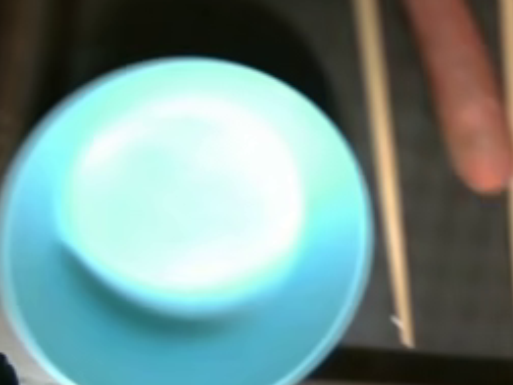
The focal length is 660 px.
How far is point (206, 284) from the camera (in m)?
0.256
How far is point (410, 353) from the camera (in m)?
0.292
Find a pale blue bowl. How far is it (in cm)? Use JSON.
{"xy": [180, 353], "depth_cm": 24.0}
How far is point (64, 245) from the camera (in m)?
0.239
